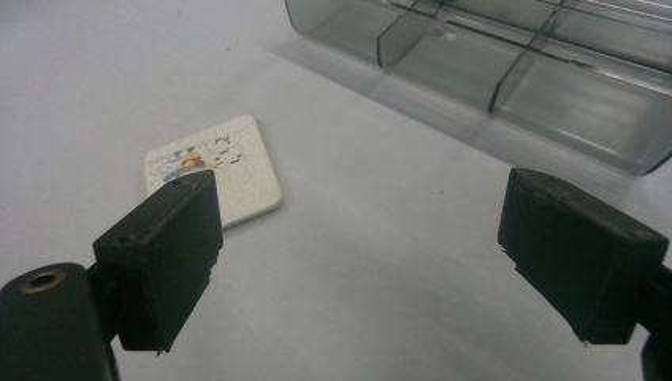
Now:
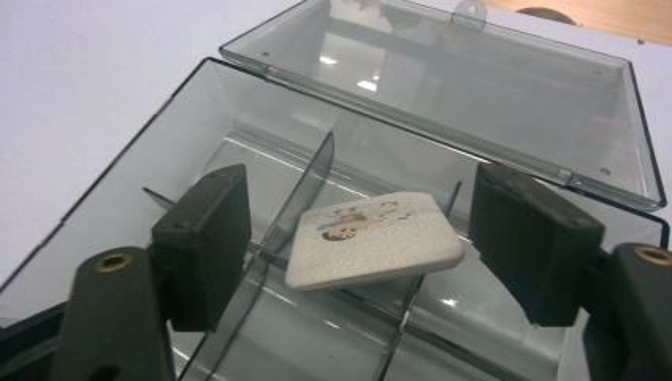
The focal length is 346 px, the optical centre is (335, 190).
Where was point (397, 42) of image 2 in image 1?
out of view
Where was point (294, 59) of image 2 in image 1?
out of view
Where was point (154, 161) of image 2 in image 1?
out of view
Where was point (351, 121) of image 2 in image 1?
out of view
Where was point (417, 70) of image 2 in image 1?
out of view
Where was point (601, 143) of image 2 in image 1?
out of view
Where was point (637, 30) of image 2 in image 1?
out of view
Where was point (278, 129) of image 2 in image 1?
out of view
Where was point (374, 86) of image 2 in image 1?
out of view
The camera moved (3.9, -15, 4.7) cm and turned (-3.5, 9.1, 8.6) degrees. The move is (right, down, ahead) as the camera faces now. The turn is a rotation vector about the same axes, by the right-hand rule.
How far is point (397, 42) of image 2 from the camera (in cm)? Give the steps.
In image 1: out of view, so can't triangulate
Depth by eye ≈ 21.6 cm
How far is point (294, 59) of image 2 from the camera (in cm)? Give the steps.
In image 1: out of view, so can't triangulate
Depth by eye ≈ 21.2 cm
